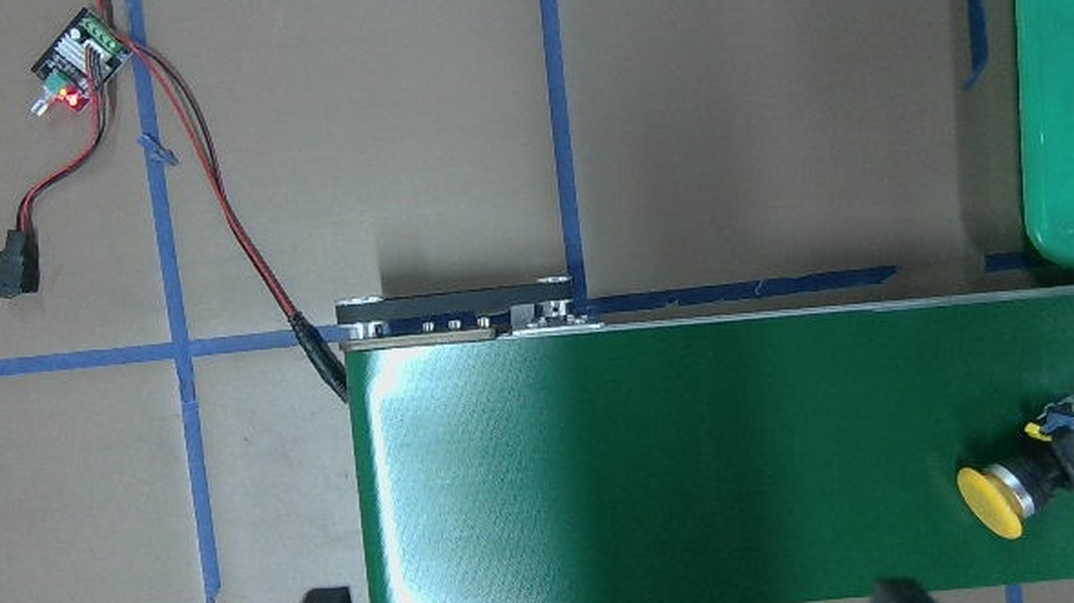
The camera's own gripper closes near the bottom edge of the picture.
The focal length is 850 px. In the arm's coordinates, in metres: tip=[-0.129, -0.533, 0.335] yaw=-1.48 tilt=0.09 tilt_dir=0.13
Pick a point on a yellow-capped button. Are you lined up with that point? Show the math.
Yellow-capped button: at (991, 500)
Spot straight below the gripper: (571, 400)
Gap right in the image ≈ 0.206 m
Gap up in the image ≈ -0.053 m
Image right, in the arm's axes = (cos(yaw), sin(yaw)) = (cos(-1.48), sin(-1.48)) = (0.091, -0.996)
Image up, in the arm's axes = (-sin(yaw), cos(yaw)) = (0.996, 0.091)
Move = gap right × image right + gap up × image up = 0.206 × (0.091, -0.996) + (-0.053) × (0.996, 0.091) = (-0.034, -0.210) m
Target = tip + move = (-0.129, -0.533) + (-0.034, -0.210) = (-0.163, -0.743) m
Distance to move = √((-0.034)² + (-0.210)²) = 0.213 m
Lined up (within 0.02 m)? 0.213 ≥ 0.02, so no
